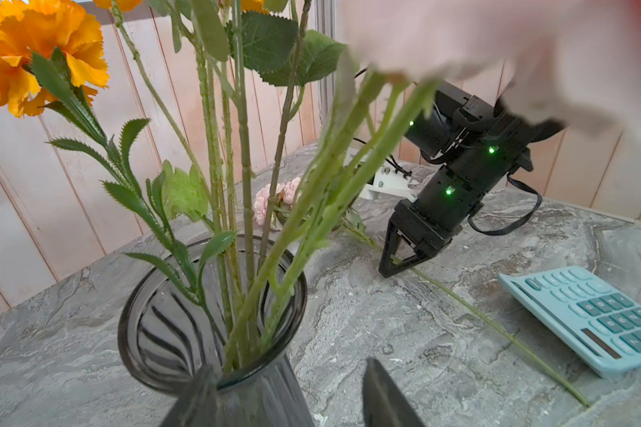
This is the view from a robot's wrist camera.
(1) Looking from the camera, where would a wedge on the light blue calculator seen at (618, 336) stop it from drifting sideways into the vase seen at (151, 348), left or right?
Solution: Left.
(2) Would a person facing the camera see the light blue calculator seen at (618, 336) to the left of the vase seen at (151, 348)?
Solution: Yes.
